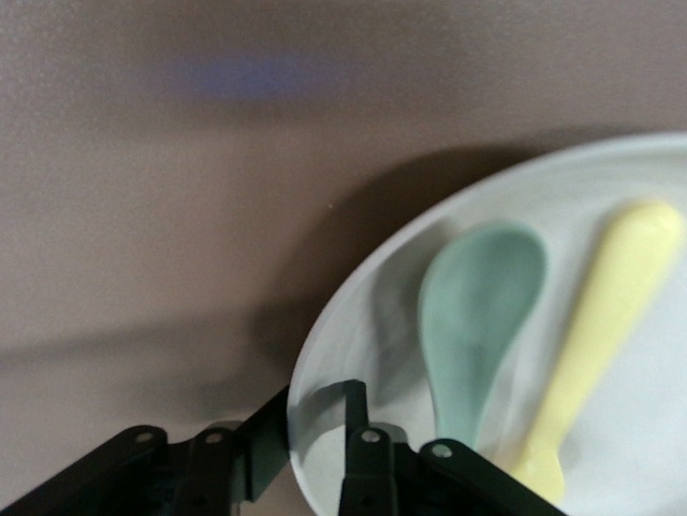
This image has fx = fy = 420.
* **dist the pale plate @ (386, 324) to the spot at pixel (261, 410):** 1.9 inches.
* **dist the spot at pixel (326, 395) to the spot at pixel (27, 239):** 3.8 inches.
* **dist the spot at pixel (25, 182) to the spot at pixel (609, 216):** 6.4 inches.
